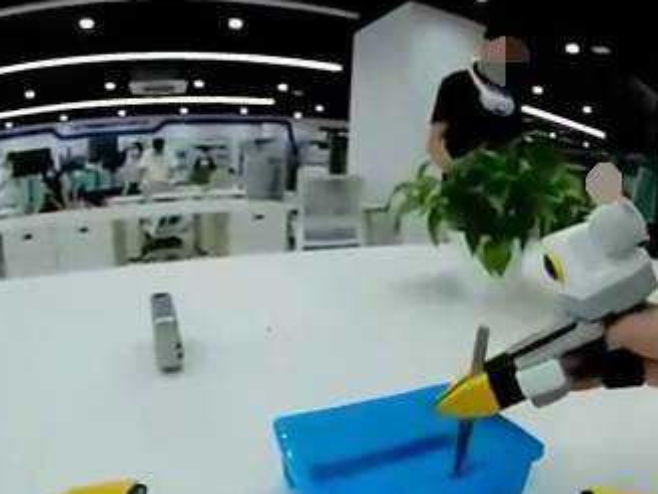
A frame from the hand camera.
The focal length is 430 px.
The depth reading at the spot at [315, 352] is 1.8 ft.
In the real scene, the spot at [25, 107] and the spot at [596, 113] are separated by 24.9 ft, point to point.
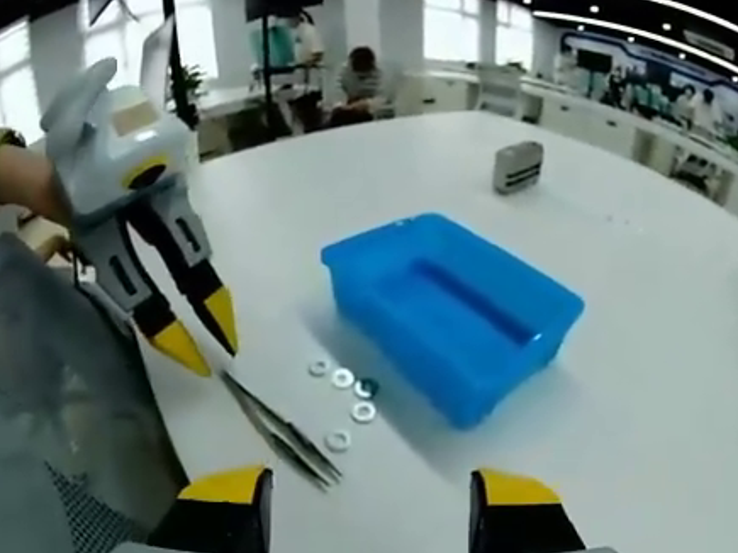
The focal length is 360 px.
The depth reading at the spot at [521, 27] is 15.5 ft.
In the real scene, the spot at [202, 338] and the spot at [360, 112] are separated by 6.7 ft, point to point.
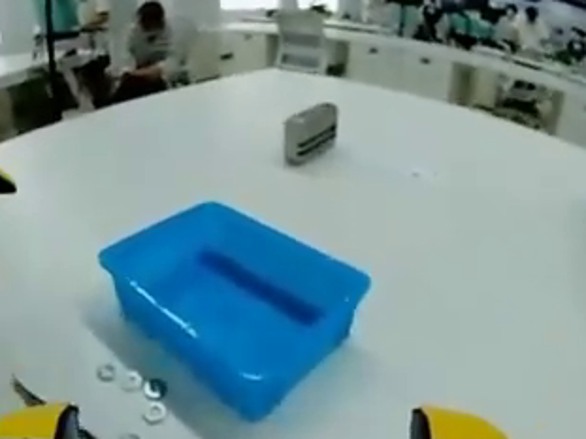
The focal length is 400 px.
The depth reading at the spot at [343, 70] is 9.5 ft.
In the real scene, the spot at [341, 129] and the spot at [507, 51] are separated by 14.9 ft, point to point.
